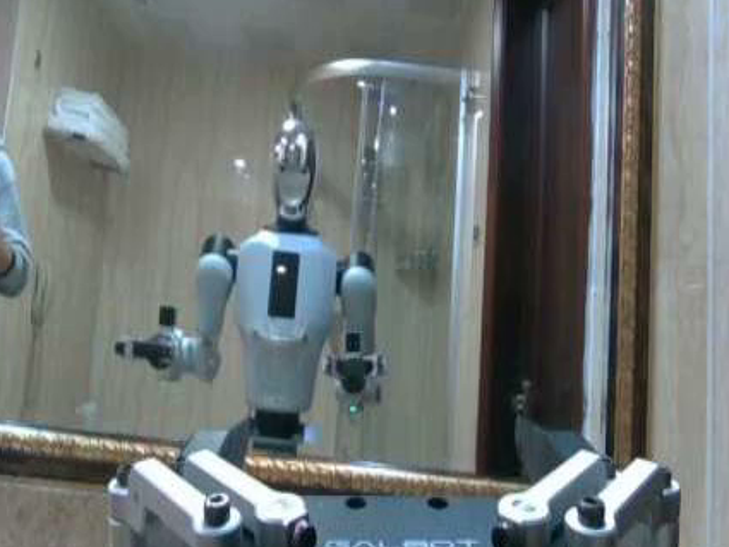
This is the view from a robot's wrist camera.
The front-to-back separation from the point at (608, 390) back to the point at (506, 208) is 54 centimetres.
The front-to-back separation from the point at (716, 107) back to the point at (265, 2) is 108 centimetres.
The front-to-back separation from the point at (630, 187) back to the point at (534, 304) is 40 centimetres.
